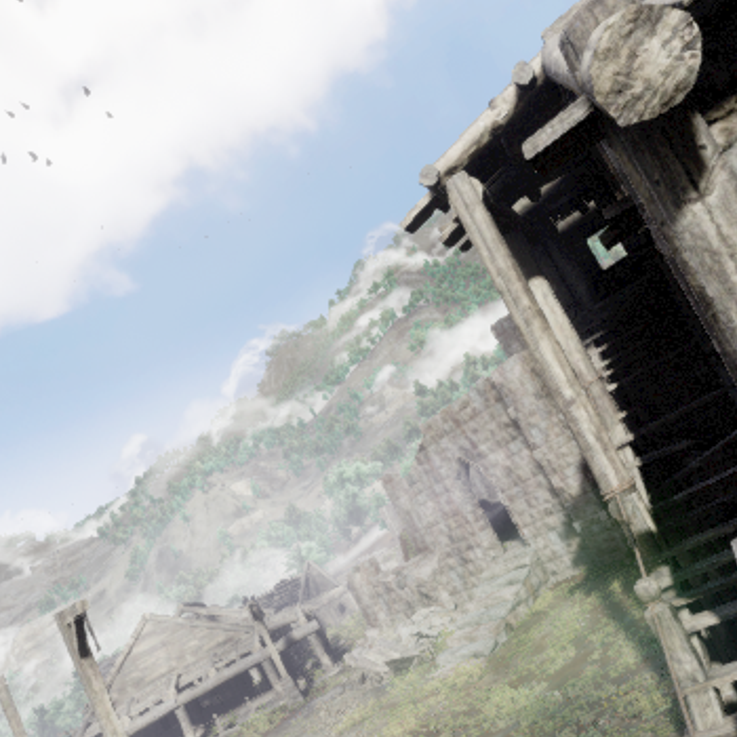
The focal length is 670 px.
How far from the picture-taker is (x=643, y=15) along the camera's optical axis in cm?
347

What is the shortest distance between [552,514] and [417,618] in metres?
8.59

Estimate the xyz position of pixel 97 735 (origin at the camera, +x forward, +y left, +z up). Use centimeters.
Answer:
(3133, 1262, -1725)

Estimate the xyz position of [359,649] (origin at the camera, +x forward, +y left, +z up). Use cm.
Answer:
(3007, 39, -1278)

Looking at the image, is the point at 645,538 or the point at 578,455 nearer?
the point at 645,538

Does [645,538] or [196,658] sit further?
[196,658]

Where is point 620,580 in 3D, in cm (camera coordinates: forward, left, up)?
(1976, -758, -638)

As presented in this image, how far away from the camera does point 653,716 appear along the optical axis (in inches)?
437

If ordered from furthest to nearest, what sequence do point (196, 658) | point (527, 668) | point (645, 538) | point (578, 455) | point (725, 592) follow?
point (196, 658), point (578, 455), point (527, 668), point (725, 592), point (645, 538)

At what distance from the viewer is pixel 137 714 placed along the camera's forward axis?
98.1 feet

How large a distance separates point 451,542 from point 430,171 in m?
19.6

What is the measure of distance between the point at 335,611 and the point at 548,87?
172 feet

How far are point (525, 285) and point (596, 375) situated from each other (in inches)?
106

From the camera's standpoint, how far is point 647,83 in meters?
3.56

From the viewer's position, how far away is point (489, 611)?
22.2 meters

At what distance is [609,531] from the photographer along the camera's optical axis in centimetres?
2087

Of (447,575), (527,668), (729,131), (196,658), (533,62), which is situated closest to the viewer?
(729,131)

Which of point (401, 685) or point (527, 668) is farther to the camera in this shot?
point (401, 685)

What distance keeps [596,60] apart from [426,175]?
6638mm

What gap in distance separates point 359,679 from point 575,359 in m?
20.7

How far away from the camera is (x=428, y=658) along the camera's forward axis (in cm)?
2388

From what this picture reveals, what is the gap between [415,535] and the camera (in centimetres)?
3518

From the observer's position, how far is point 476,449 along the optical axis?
973 inches
